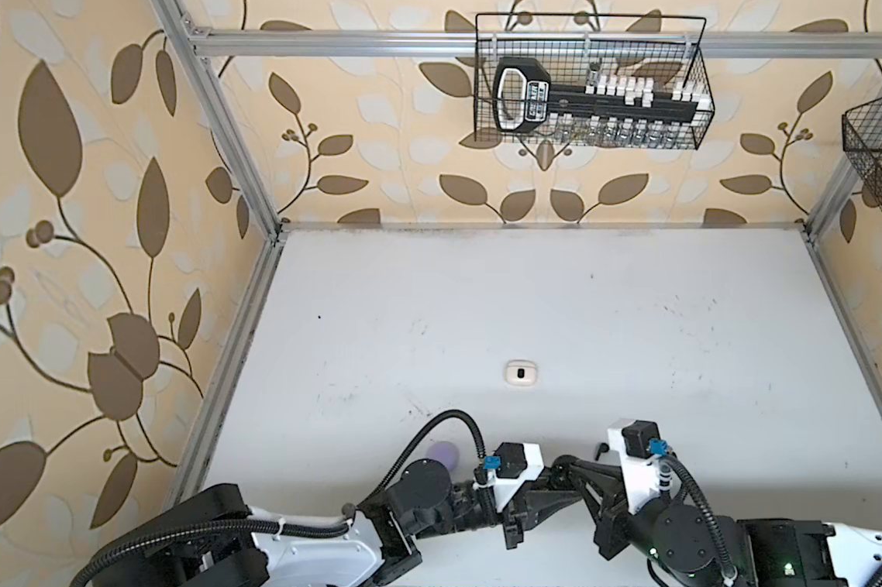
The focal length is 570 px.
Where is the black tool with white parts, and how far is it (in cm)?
(525, 101), 85.7 cm
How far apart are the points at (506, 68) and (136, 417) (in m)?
0.744
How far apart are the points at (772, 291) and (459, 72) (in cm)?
72.8
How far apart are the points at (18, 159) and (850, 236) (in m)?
1.349
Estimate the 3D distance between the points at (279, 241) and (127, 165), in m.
0.420
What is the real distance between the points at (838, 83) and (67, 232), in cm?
120.1
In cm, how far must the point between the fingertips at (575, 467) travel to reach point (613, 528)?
11.1
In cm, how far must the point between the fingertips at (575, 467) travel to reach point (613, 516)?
11.2
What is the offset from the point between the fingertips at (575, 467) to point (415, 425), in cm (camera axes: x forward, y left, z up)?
2.9, 19.8, 4.3
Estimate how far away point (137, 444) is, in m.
0.843
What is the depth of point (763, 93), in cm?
101.5
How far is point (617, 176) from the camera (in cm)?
116.3
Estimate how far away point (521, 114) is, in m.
0.878
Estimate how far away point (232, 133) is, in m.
1.069
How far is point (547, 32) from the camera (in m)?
0.935
